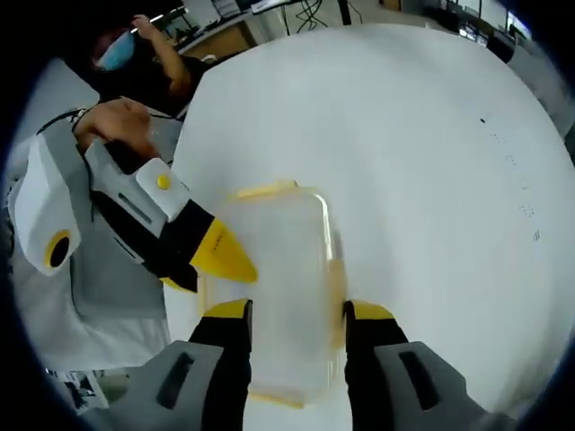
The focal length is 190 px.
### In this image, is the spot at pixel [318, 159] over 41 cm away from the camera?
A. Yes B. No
B

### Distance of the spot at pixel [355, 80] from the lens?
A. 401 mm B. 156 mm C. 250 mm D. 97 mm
C

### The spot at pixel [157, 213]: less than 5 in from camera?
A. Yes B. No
A

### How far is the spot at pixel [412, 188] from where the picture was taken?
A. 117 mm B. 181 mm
B

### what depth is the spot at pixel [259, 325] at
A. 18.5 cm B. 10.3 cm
A

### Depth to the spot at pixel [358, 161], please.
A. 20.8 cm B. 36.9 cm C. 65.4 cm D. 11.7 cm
A

